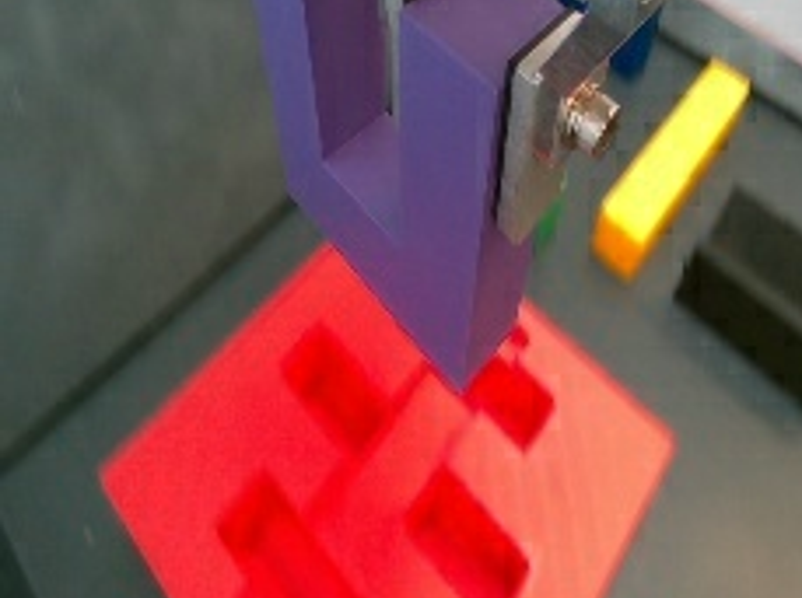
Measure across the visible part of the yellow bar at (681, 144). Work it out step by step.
Actual size: about 20.0 cm
Opposite edges: (604, 261), (730, 71)
Size in pixels = sqrt((730 - 604)^2 + (261 - 71)^2) = 228 px
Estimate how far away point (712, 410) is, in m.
0.386
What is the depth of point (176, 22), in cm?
40.2
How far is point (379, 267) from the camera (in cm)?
19.0
